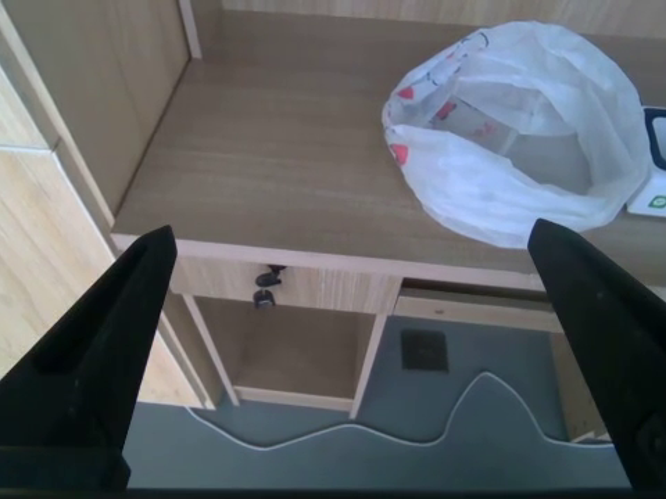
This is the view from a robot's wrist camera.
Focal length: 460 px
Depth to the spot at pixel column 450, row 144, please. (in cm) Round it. 45 cm.
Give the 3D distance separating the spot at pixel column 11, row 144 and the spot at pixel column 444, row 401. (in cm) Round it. 100 cm.
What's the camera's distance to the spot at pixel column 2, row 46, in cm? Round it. 33 cm.
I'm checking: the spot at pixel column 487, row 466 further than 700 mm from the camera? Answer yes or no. Yes.
